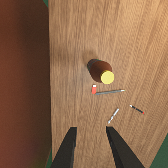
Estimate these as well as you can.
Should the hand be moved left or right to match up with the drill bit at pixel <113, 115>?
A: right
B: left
A: right
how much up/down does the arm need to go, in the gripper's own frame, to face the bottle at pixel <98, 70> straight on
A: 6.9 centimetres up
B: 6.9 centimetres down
A: 6.9 centimetres up
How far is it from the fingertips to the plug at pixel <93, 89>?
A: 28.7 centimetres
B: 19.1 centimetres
A: 28.7 centimetres
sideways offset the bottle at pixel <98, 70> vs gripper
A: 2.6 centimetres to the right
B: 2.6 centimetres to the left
A: 2.6 centimetres to the right
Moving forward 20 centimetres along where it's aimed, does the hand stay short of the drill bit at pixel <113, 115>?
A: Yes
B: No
A: Yes
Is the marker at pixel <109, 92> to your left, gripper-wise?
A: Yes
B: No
B: No
